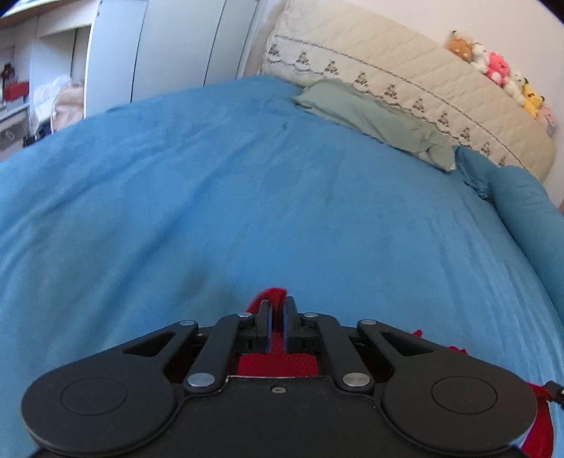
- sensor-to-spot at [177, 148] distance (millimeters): 371
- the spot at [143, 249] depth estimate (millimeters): 223
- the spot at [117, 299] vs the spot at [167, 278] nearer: spot at [117, 299]
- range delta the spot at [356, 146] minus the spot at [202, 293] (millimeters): 464
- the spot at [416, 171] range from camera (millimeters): 711
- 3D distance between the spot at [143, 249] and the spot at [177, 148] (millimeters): 217
